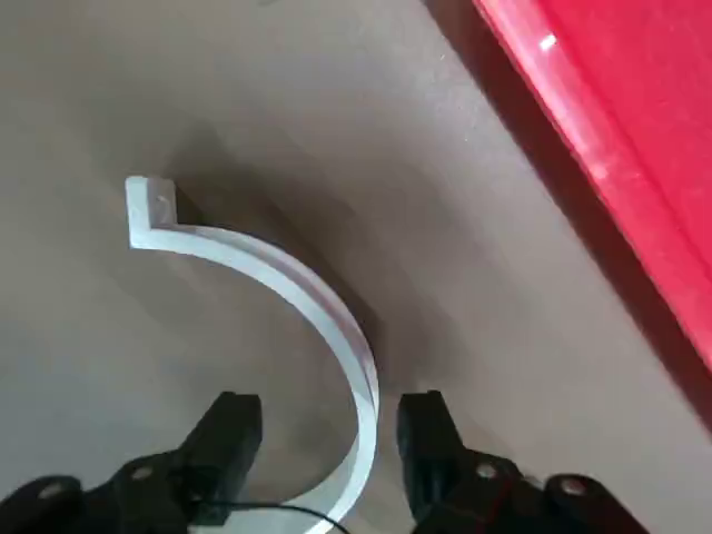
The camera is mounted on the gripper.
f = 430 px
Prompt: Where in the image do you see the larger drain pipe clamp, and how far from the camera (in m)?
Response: <279, 268>, 0.15 metres

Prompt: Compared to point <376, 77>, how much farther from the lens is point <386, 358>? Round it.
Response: about 0.04 metres

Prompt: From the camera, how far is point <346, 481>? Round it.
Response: about 0.18 metres

